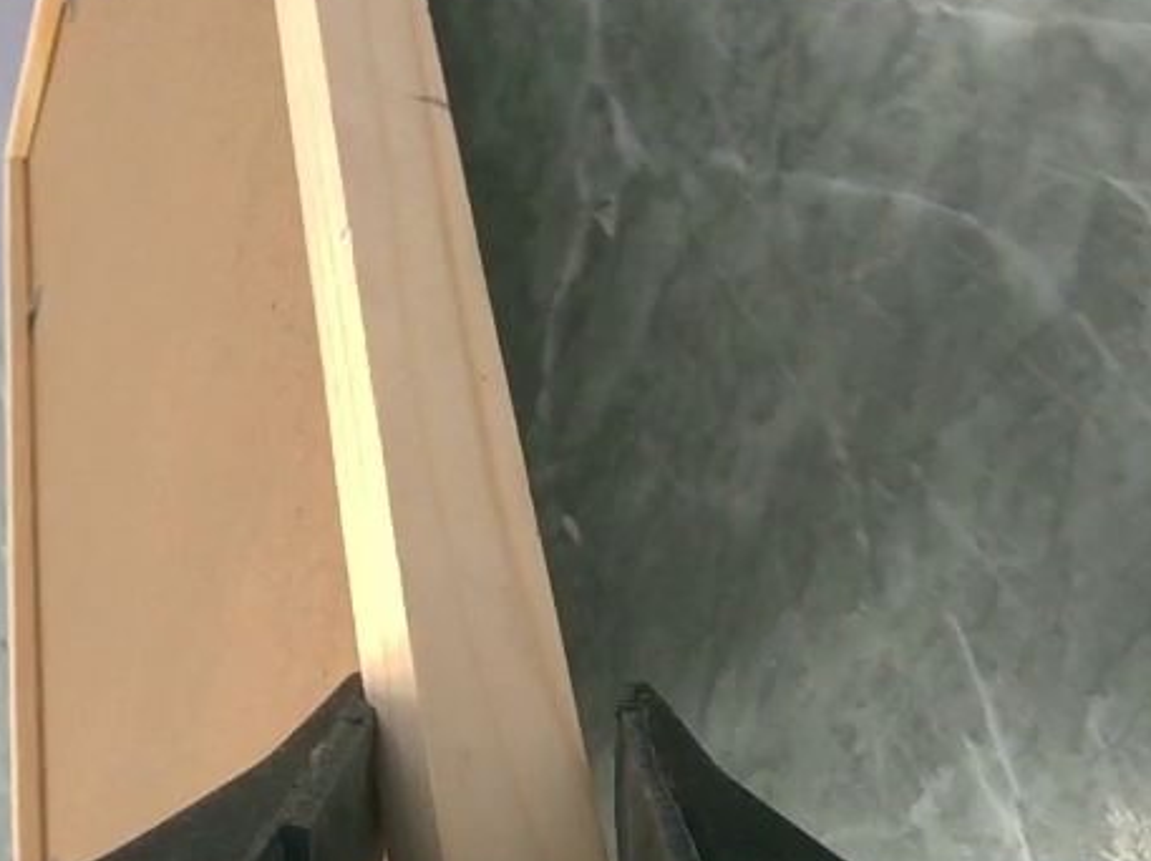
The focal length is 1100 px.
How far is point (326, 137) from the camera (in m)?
0.151
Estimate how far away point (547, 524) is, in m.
0.273
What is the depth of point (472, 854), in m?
0.116
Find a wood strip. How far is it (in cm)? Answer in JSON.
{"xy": [492, 819], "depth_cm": 11.8}
